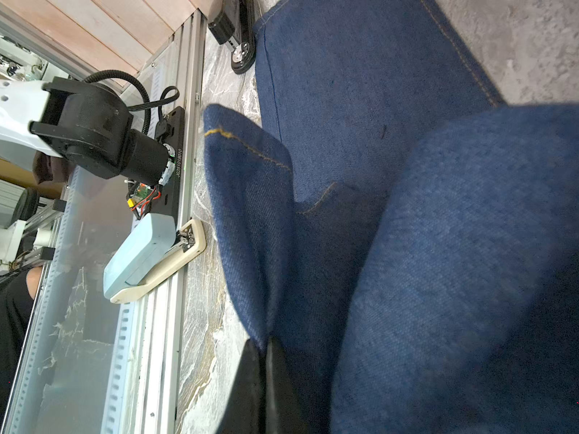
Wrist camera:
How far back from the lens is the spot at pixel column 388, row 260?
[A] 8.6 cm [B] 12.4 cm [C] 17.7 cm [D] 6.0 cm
[A]
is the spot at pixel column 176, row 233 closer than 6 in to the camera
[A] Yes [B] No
[B]
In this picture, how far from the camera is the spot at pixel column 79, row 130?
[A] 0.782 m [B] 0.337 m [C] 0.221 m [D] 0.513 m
[C]
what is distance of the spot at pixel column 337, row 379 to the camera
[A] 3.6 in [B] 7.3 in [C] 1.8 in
[A]
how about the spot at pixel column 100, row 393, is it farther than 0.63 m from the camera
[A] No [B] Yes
[A]
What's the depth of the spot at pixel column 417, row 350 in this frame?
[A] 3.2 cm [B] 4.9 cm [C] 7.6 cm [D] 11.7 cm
[C]
